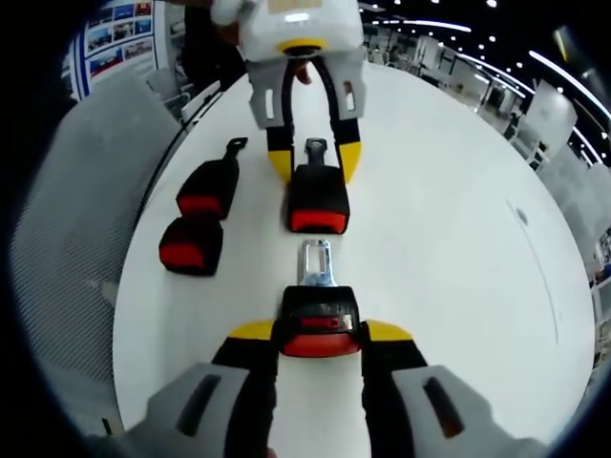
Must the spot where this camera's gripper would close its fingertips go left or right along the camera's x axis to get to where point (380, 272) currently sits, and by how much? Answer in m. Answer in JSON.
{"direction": "right", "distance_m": 0.053}

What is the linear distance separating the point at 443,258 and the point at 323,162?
6.51 inches

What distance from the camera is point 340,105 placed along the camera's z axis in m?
0.14

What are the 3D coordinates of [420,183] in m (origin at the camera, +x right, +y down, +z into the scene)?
(0.142, -0.066, 0.231)

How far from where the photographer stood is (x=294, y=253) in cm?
16.6

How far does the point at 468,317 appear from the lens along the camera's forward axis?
13.6cm

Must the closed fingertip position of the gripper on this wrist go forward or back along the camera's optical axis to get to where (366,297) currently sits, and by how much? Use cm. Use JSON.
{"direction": "forward", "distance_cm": 2.2}

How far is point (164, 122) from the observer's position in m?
0.24

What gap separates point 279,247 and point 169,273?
105 mm

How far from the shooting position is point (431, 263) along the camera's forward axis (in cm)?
16.6

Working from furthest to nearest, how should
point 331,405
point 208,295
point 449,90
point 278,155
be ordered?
point 449,90, point 278,155, point 208,295, point 331,405

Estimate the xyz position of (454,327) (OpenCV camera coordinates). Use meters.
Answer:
(0.126, 0.083, 0.131)

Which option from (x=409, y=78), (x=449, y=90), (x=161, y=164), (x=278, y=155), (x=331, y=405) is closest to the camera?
(x=331, y=405)

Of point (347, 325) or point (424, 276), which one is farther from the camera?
point (424, 276)

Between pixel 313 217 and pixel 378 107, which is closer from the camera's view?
pixel 313 217

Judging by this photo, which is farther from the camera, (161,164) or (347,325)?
(161,164)

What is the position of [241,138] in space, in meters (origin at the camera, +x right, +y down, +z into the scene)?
(-0.103, -0.139, 0.259)

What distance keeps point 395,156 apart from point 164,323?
0.34 m

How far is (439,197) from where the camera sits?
8.68 inches

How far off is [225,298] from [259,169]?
0.15 metres

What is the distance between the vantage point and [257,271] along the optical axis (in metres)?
0.15

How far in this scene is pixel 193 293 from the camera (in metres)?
0.14

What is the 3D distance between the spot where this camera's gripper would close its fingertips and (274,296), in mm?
40

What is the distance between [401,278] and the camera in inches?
6.20

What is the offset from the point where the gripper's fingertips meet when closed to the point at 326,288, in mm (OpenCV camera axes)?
(5, -26, 2)

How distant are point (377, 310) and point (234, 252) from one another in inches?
4.94
